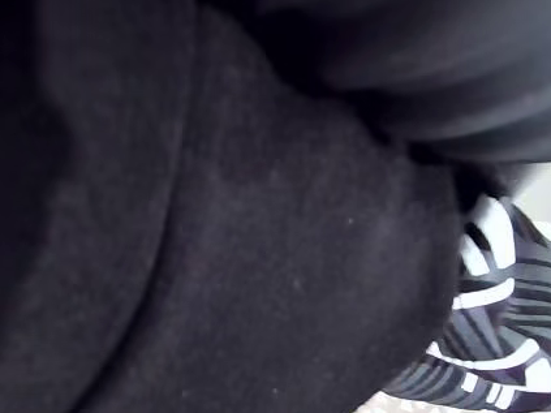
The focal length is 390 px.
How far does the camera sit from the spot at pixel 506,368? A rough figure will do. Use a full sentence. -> In camera coordinates, the spot at pixel 506,368 has a depth of 8 cm.
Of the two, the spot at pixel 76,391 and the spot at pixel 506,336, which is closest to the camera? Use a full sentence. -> For the spot at pixel 76,391 versus the spot at pixel 506,336, closer to the camera is the spot at pixel 76,391.
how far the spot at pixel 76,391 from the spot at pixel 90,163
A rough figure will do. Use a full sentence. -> Measured in 3D, the distance from the spot at pixel 76,391 to the spot at pixel 90,163 is 4 cm.
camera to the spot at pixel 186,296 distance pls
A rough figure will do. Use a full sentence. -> Looking through the camera, the spot at pixel 186,296 is about 6 cm away.
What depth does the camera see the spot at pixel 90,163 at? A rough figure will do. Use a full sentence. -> The camera sees the spot at pixel 90,163 at a depth of 5 cm.
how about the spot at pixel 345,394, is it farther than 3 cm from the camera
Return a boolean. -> True
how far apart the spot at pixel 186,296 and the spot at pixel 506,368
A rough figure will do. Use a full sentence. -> The straight-line distance between the spot at pixel 186,296 and the spot at pixel 506,368 is 7 cm.
